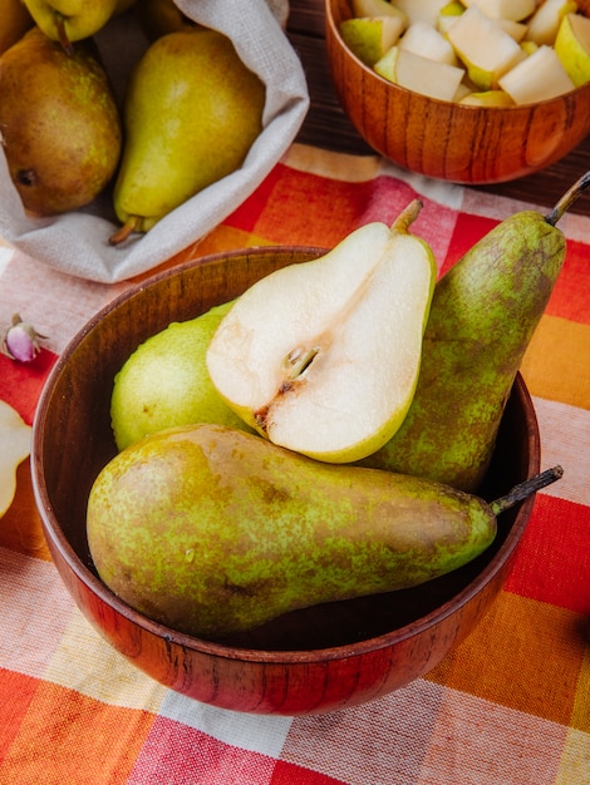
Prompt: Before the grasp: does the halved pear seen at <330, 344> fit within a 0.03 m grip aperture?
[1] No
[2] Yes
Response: 1

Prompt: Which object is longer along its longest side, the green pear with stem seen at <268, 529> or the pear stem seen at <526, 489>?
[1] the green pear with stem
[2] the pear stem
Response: 1

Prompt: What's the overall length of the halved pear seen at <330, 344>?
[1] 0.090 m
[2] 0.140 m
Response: 1

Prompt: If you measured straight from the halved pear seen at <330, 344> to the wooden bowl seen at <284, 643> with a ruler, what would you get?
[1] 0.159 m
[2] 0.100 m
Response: 2

